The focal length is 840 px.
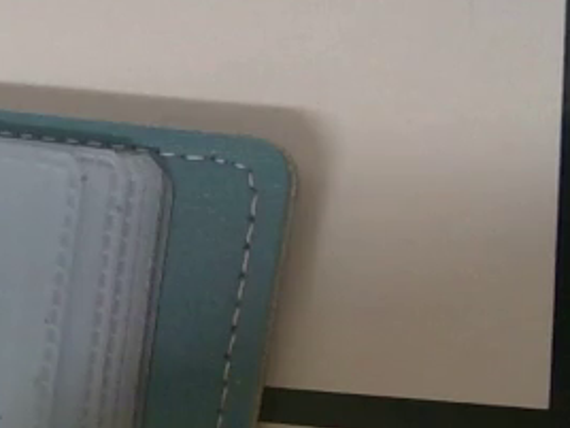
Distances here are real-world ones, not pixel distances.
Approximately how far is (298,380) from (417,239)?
0.020 meters

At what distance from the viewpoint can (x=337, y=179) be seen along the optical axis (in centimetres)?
9.4

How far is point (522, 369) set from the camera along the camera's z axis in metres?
0.088

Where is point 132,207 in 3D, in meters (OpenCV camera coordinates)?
(-0.015, -0.001, 0.084)

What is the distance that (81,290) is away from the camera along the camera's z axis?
0.270ft

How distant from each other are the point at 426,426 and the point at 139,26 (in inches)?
2.22

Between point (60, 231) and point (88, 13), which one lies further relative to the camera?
point (88, 13)

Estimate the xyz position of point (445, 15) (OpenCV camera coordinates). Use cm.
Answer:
(1.6, -2.0, 9.4)

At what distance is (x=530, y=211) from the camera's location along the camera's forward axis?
0.293 ft

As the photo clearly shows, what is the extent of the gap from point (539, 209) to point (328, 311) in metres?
0.023

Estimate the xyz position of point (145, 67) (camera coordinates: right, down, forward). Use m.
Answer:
(-0.017, -0.017, 0.101)

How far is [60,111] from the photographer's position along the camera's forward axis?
0.103 m

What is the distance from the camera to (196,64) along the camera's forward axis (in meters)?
0.100

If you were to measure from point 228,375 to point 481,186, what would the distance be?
1.27 inches

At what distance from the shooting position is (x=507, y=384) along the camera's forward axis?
8.8cm

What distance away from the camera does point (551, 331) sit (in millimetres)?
87

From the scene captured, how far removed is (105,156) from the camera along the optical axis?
0.084 meters
